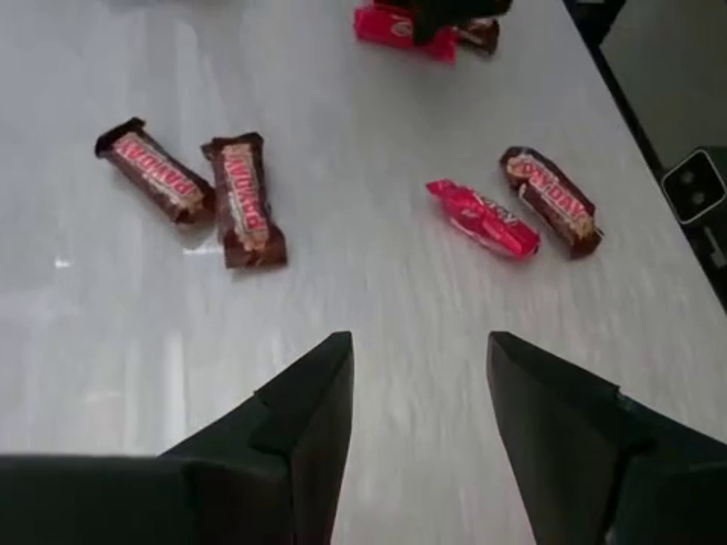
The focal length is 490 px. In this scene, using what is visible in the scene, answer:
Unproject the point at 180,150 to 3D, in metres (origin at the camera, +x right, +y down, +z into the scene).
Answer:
(-0.127, -0.085, 0.346)

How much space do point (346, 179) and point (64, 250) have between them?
0.18 m

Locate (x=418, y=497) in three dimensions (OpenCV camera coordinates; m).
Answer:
(0.030, 0.122, 0.262)

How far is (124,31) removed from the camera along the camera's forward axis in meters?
0.39

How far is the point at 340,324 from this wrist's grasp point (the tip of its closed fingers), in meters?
0.20

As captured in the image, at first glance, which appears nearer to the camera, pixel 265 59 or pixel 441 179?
pixel 441 179

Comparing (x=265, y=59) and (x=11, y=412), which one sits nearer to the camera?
(x=11, y=412)

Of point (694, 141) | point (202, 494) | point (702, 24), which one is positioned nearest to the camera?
point (202, 494)

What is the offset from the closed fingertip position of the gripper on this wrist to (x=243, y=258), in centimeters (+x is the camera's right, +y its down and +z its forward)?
(-8.7, -2.9, 19.4)

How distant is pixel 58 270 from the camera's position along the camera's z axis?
0.30 m

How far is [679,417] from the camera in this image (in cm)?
29.7

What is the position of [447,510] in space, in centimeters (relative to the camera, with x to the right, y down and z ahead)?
(4.5, 12.9, 26.1)

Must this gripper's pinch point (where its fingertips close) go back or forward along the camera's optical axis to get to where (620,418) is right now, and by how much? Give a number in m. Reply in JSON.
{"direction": "back", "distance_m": 0.043}

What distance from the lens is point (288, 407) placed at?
7.1cm

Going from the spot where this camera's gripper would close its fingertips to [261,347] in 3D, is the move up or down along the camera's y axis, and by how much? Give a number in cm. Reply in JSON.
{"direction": "down", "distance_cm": 2.4}

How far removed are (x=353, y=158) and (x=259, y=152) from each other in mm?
69

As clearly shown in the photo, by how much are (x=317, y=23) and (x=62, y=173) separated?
23.7cm

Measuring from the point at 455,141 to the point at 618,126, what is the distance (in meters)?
0.15

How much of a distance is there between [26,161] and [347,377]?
33.6 cm

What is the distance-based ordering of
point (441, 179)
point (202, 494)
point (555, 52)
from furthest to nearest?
point (555, 52)
point (441, 179)
point (202, 494)

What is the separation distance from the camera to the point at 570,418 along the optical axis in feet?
0.23

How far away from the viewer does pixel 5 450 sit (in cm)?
25.2

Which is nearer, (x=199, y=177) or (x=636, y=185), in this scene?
(x=199, y=177)

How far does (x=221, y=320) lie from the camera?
0.968 ft

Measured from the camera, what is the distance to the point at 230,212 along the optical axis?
0.30m

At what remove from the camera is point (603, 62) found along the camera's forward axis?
1.454 feet

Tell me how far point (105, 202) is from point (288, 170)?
120mm
